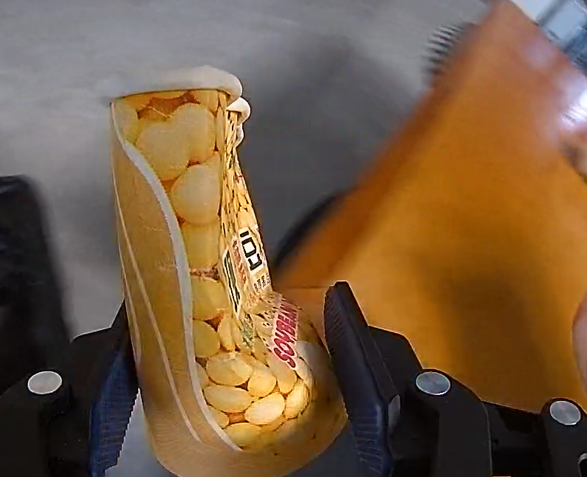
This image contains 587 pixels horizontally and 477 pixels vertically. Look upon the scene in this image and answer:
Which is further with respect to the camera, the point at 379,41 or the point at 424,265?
the point at 379,41

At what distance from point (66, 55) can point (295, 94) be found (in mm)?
479

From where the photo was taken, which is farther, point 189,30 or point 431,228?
point 189,30

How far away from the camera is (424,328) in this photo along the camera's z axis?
0.204 meters

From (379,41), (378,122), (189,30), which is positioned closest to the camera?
(189,30)

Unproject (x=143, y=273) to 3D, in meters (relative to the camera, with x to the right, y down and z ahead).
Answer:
(-0.028, 0.007, 0.083)

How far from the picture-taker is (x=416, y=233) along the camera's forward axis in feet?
0.754

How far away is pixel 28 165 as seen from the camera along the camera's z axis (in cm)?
59.4

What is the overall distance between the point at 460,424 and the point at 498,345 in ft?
0.588

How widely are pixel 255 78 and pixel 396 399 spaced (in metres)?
0.907

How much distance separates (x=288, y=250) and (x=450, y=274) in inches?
20.74

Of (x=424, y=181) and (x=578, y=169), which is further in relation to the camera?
(x=578, y=169)

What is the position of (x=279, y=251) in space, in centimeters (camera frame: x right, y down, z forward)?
(-2.2, 2.1, 74.0)

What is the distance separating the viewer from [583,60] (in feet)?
9.506

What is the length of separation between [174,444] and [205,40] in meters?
0.944

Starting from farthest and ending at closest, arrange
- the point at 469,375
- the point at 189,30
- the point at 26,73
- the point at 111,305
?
the point at 189,30, the point at 26,73, the point at 111,305, the point at 469,375

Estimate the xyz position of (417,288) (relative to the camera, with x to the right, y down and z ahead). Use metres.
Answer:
(0.060, 0.024, 0.213)

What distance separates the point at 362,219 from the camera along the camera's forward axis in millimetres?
212

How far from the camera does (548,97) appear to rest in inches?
18.31

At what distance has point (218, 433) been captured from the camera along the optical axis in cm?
8.6

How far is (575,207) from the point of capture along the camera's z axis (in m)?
0.355

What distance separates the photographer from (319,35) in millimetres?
1101

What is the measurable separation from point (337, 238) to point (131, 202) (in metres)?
0.134
